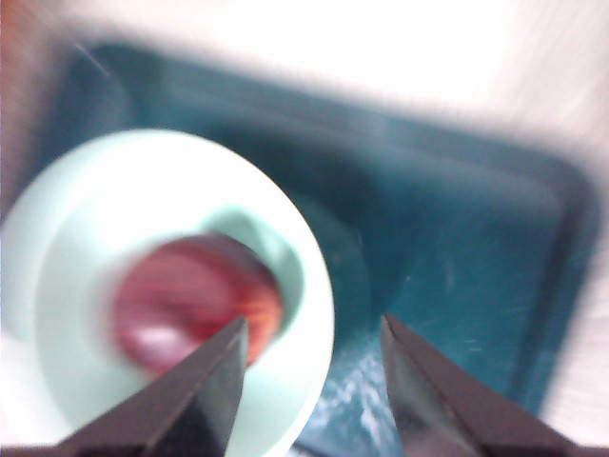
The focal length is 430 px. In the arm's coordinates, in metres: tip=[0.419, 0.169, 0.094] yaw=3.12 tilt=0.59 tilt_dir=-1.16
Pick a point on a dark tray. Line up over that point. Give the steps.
Dark tray: at (458, 232)
Going straight down, the gripper lands at: (353, 319)
Error right in the picture ≈ 0.044 m
Error up in the picture ≈ 0.037 m
Picture right, in the arm's axes = (cos(yaw), sin(yaw)) = (cos(3.12), sin(3.12)) = (-1.000, 0.022)
Picture up, in the arm's axes = (-sin(yaw), cos(yaw)) = (-0.022, -1.000)
Move = error right · picture right + error up · picture up = 0.044 · (-1.000, 0.022) + 0.037 · (-0.022, -1.000) = (-0.045, -0.036) m
Target = tip + move = (0.419, 0.169) + (-0.045, -0.036) = (0.374, 0.133) m
Distance to move = √((-0.045)² + (-0.036)²) = 0.058 m
Lined up before moving (within 0.02 m)? 0.058 ≥ 0.02, so no
